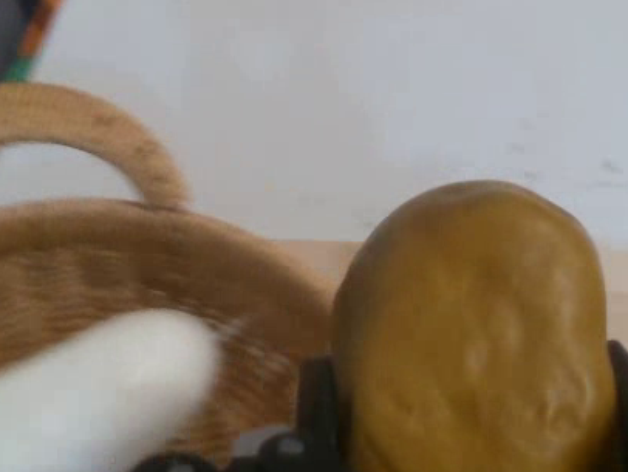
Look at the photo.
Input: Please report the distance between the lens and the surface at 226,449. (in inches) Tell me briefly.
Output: Roughly 14.7 inches from the viewpoint.
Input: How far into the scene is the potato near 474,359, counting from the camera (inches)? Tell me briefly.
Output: 6.2 inches.
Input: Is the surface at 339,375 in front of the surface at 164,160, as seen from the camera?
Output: yes
